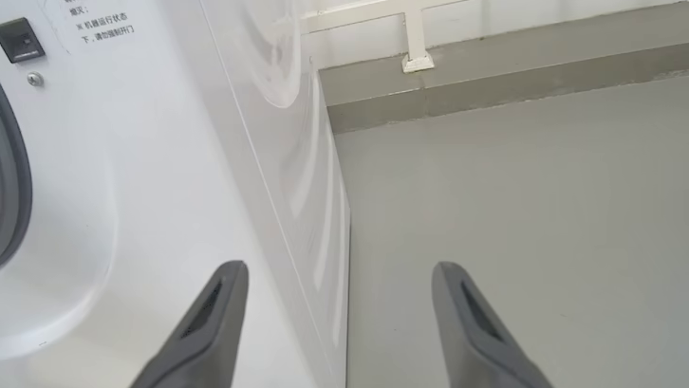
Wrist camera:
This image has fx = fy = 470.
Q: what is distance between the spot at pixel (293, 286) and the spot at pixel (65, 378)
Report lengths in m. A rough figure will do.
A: 0.25 metres
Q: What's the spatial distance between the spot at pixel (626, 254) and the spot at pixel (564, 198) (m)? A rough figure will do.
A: 0.15 metres
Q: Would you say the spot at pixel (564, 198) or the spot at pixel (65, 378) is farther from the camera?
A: The spot at pixel (564, 198)
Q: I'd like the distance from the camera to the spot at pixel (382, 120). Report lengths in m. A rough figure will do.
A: 1.14 metres
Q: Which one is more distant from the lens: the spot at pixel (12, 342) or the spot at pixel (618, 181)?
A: The spot at pixel (618, 181)
